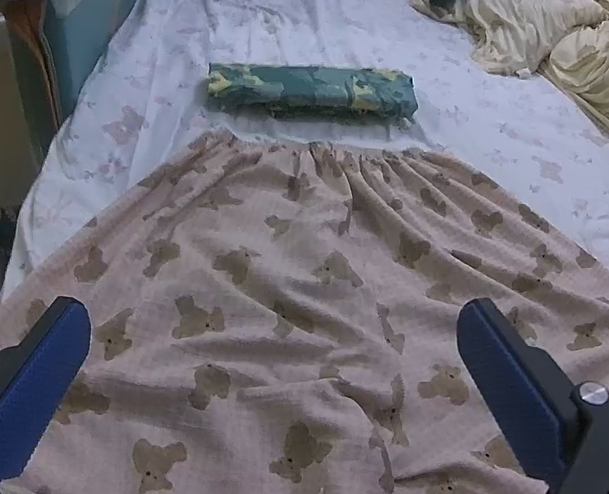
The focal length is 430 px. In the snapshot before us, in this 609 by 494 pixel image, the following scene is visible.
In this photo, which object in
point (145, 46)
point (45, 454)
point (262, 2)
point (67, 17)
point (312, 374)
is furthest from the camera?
point (262, 2)

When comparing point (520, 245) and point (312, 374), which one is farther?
point (520, 245)

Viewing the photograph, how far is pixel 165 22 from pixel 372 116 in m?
0.548

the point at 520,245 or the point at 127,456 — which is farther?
the point at 520,245

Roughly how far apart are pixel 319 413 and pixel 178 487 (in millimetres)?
104

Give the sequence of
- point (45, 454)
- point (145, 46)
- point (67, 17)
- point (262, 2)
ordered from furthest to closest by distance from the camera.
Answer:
point (262, 2)
point (145, 46)
point (67, 17)
point (45, 454)

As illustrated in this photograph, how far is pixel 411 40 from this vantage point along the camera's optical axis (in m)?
0.941

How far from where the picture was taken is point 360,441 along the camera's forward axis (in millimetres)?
257

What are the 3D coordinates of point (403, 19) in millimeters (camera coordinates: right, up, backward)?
(292, 627, -1076)

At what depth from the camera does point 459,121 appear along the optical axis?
0.634 metres

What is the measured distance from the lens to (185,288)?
35.8cm

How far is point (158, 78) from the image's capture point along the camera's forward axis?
60.2 cm

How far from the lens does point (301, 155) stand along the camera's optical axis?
51.4 cm

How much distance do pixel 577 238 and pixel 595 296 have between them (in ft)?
0.302

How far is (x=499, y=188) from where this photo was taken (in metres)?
0.507

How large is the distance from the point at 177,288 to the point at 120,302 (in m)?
0.050

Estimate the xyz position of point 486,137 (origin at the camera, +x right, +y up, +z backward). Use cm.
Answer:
(28.1, 15.8, -60.9)

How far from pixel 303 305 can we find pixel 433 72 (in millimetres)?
614

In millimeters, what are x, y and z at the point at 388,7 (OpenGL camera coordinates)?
(270, 713, -1152)

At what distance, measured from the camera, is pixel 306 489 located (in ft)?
0.824

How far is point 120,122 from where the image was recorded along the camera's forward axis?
1.683 feet

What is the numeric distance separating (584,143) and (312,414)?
26.87 inches

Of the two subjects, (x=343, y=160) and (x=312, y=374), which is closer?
(x=312, y=374)
